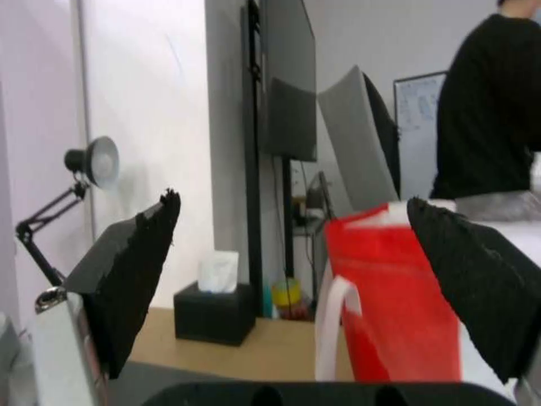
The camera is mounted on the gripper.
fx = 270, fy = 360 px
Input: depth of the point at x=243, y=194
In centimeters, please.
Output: Looks like 109.6 centimeters.
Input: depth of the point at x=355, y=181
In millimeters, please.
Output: The point at x=355, y=181 sits about 1911 millimeters away.
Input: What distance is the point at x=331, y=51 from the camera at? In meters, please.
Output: The point at x=331, y=51 sits about 2.798 meters away.
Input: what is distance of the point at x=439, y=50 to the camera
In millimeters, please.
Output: I'd say 2467 millimeters.
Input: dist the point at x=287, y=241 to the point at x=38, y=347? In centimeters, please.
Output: I get 143.8 centimeters.
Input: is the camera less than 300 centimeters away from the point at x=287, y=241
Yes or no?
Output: Yes.
